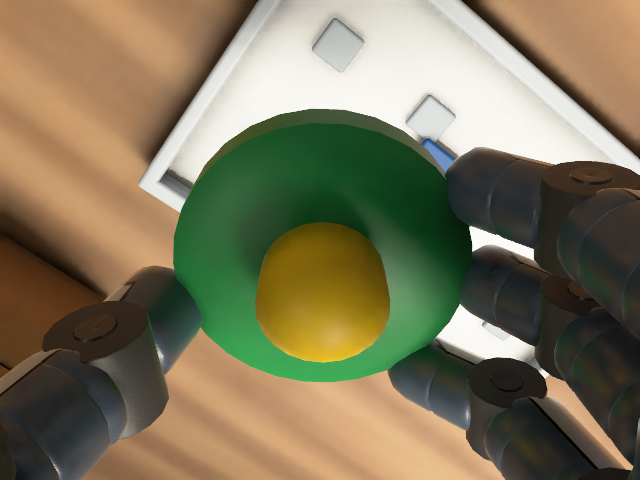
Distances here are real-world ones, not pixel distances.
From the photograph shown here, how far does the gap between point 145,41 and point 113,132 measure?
0.144 feet

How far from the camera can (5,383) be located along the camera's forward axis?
0.10 meters

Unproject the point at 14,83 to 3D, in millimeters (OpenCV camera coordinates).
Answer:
(-132, -68, 257)

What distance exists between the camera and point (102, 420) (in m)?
0.10

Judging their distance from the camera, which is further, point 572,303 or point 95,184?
point 95,184

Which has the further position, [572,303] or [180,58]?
[180,58]

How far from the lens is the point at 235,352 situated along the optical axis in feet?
0.45

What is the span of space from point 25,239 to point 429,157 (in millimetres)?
241

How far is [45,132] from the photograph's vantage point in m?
0.27

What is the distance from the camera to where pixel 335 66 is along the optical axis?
241 mm

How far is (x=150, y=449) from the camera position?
357mm

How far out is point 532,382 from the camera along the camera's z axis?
0.12 metres

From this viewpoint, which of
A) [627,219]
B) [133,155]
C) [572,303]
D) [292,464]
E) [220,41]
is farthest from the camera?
[292,464]

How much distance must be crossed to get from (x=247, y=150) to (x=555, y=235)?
5.8 centimetres

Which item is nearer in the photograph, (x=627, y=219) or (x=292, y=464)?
(x=627, y=219)

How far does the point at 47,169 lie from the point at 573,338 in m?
0.25

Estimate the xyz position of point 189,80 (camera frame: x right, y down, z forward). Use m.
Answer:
(-0.056, -0.069, 0.255)

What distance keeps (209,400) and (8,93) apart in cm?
19.0

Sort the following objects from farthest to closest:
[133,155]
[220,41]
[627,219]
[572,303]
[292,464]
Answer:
[292,464]
[133,155]
[220,41]
[572,303]
[627,219]

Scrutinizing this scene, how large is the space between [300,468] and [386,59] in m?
0.25

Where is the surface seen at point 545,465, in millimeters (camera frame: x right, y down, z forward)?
(41, 41, 106)

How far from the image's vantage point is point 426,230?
118 mm

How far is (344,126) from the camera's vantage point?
0.368ft
